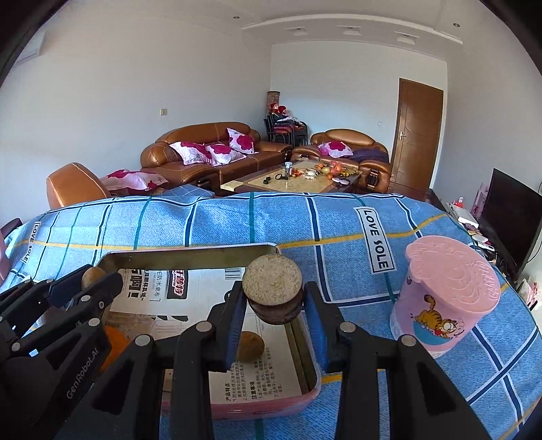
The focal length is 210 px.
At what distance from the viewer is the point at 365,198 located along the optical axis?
28.7cm

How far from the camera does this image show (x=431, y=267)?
0.127 metres

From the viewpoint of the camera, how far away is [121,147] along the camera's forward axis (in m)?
1.740

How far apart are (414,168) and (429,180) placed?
1.316 ft

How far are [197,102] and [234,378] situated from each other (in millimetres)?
3200

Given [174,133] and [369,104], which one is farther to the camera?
[369,104]

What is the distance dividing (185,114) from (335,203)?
289.7 centimetres

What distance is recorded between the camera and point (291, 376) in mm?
130

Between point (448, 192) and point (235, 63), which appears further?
point (235, 63)

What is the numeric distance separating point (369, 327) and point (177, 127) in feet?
9.674

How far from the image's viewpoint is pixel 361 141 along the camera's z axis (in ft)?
10.052

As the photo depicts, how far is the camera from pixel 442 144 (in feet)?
8.813

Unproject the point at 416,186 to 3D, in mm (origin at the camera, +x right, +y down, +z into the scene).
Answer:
(2828, -914, 3325)

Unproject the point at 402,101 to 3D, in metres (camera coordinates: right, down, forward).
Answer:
(2.392, -2.437, 2.719)

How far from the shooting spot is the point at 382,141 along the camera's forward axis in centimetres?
324.2

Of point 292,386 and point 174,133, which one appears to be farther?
point 174,133

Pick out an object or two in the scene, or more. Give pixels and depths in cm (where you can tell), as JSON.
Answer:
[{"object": "blue plaid cloth", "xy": [237, 220], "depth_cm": 25.4}, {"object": "pink cartoon cup", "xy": [447, 294], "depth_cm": 10.3}, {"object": "TV", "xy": [512, 210]}]

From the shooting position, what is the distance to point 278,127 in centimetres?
342.7
